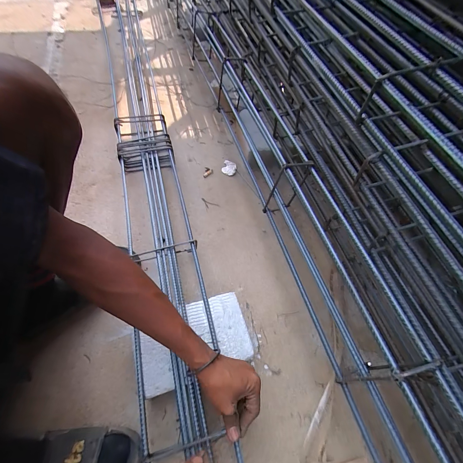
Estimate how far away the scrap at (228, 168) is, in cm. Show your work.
Endpoints: (222, 167), (236, 173)
Real size: about 4.5 cm
Size in the image = sqrt((236 - 222)^2 + (173 - 167)^2) = 15 px
Focal length: about 250 px
Depth = focal length * real size / size in the image = 250 * 4.5 / 15 = 75.0 cm
